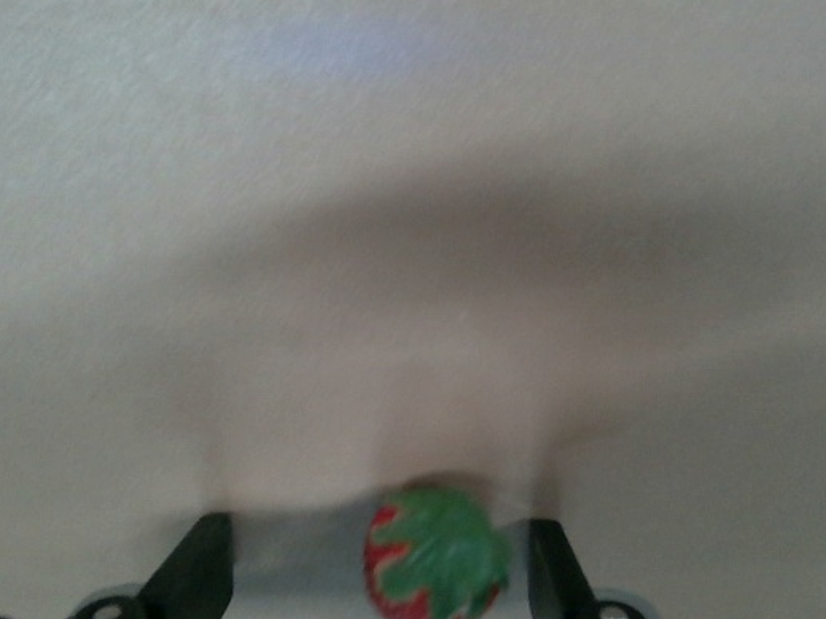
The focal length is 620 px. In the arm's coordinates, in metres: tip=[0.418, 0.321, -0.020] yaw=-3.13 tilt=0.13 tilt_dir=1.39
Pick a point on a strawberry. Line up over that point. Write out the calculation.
Strawberry: at (438, 560)
Where the gripper would land: (385, 541)
Offset right in the image ≈ 0.014 m
Offset up in the image ≈ 0.015 m, after correcting for the viewing angle (in raw pixels, the point is below the landing spot)
Image right, in the arm's axes = (cos(yaw), sin(yaw)) = (cos(-3.13), sin(-3.13)) = (-1.000, -0.012)
Image up, in the arm's axes = (-sin(yaw), cos(yaw)) = (0.012, -1.000)
Move = offset right × image right + offset up × image up = 0.014 × (-1.000, -0.012) + 0.015 × (0.012, -1.000) = (-0.014, -0.015) m
Target = tip + move = (0.418, 0.321) + (-0.014, -0.015) = (0.404, 0.306) m
Length of the move = √((-0.014)² + (-0.015)²) = 0.021 m
Already lined up (within 0.02 m)? 0.021 ≥ 0.02, so no
